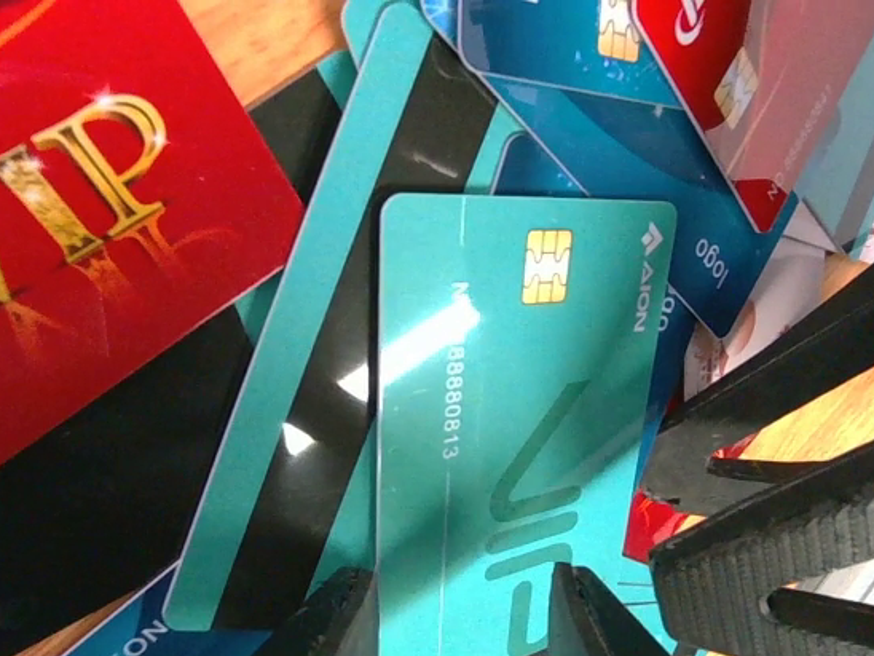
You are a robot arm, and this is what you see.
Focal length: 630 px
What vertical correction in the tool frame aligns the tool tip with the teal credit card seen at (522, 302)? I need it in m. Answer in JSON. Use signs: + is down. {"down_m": -0.041}
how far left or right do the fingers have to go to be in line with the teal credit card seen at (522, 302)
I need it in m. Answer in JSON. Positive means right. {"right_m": 0.009}
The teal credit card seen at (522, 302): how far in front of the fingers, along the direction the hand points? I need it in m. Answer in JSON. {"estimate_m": 0.019}
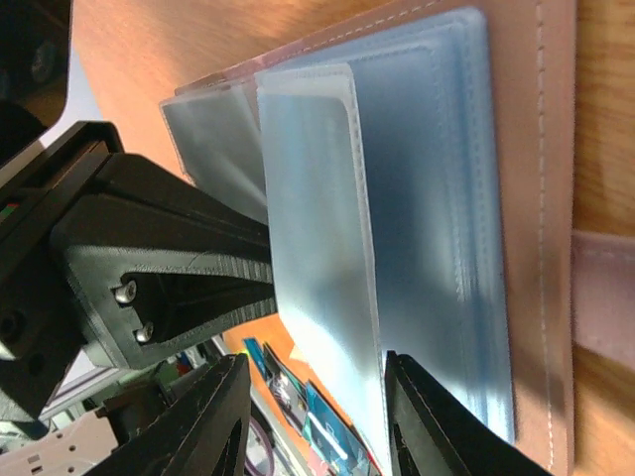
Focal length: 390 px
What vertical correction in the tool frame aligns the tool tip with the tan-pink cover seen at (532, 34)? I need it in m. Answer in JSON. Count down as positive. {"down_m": -0.074}
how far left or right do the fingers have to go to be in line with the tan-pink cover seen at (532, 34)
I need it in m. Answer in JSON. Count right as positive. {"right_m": 0.031}
